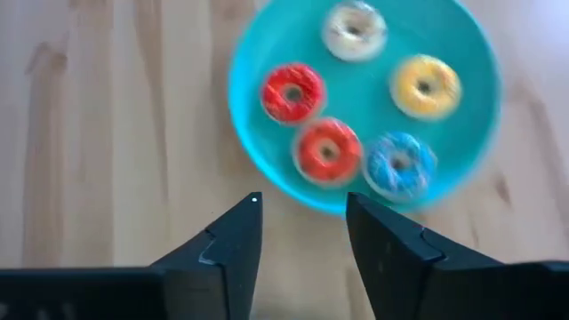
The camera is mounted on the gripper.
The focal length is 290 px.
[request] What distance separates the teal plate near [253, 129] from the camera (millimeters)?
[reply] ~230 mm
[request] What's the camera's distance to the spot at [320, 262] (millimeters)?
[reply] ~215 mm
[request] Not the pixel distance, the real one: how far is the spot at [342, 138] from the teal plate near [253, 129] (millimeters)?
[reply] ~70 mm
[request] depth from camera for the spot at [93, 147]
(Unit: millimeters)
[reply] ~243 mm
